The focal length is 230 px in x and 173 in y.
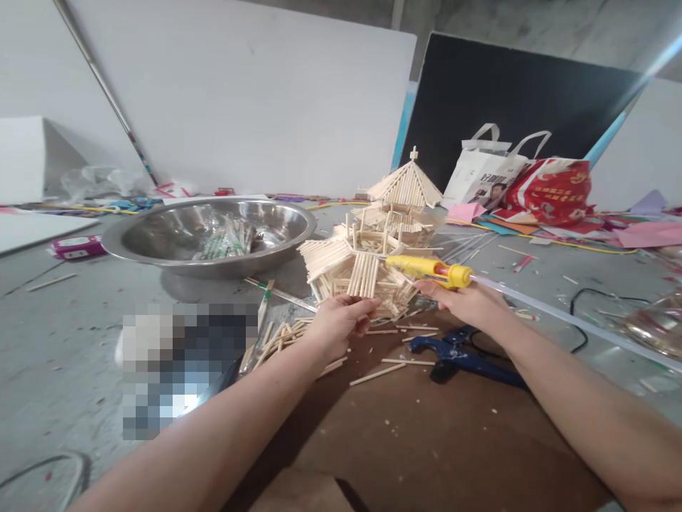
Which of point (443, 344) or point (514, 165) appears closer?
point (443, 344)

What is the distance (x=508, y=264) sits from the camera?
519 millimetres

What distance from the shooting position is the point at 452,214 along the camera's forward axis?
29.75 inches

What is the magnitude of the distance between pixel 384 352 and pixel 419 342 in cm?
5.2

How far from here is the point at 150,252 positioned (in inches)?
17.26

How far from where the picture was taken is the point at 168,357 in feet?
1.011

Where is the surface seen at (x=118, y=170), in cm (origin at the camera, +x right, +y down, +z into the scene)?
(-58.6, -30.3, 66.7)

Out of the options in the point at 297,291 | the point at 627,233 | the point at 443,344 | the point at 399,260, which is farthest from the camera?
the point at 627,233

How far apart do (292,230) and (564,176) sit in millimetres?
821

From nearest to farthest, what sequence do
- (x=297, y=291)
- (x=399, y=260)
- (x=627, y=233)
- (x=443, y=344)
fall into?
(x=399, y=260) < (x=443, y=344) < (x=297, y=291) < (x=627, y=233)

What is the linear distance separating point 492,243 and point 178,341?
0.735 meters

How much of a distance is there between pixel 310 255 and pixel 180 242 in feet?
0.918

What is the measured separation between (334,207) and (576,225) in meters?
0.875

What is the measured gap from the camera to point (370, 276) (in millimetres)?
304

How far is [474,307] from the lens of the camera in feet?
0.703

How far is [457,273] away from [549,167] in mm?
771

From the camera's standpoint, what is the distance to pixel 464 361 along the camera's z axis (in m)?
0.282

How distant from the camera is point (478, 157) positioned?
70.6cm

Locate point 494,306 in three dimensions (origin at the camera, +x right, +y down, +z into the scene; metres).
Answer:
(0.150, 0.066, 0.207)

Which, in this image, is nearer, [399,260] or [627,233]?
[399,260]

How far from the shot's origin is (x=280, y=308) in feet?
1.255

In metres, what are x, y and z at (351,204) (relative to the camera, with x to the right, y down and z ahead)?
(0.041, -0.261, 0.861)
